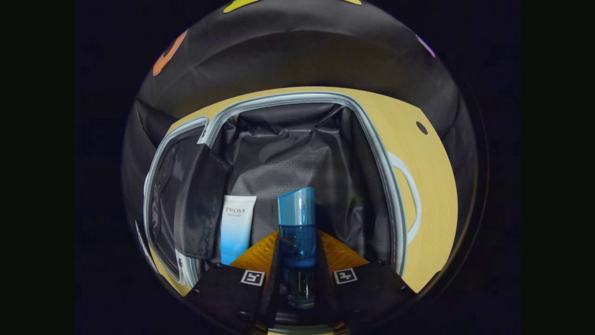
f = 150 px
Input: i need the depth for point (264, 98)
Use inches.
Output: Approximately 9.3 inches.
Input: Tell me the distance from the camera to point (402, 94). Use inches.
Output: Approximately 15.3 inches.
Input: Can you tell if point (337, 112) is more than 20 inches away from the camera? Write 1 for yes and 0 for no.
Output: 0
